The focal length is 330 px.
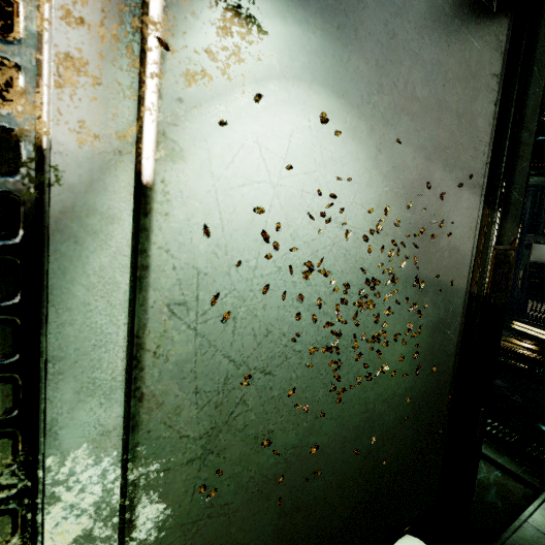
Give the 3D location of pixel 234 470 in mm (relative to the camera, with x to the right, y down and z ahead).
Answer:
(-116, 625, 1097)

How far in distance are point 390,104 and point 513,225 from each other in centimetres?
121

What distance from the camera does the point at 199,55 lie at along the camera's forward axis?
79cm

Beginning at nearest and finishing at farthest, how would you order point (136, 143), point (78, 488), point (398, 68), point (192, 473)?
point (136, 143) < point (78, 488) < point (192, 473) < point (398, 68)

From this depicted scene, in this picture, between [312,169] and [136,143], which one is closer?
[136,143]

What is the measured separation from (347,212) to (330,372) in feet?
1.94

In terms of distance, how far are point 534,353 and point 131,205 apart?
32.7 feet

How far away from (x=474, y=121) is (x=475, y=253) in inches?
25.3

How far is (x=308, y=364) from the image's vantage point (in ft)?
3.36

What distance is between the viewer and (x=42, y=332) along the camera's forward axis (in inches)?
29.5

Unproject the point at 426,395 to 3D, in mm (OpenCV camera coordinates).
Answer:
(768, 607, 1640)

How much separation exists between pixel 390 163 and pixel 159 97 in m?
0.83

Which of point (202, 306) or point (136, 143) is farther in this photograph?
point (202, 306)

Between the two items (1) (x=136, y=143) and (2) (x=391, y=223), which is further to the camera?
(2) (x=391, y=223)

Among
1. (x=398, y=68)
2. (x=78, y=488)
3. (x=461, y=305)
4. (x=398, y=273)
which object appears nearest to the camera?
(x=78, y=488)

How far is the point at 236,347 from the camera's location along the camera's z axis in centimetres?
101

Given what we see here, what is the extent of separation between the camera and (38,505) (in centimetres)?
82

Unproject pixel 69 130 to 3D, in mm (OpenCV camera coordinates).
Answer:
(-406, -287, 668)

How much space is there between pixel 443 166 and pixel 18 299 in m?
1.52

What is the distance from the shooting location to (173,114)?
0.78m

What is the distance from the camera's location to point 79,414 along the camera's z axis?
0.79 metres

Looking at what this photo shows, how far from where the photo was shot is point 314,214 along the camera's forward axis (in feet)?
3.48

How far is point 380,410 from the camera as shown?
57.3 inches
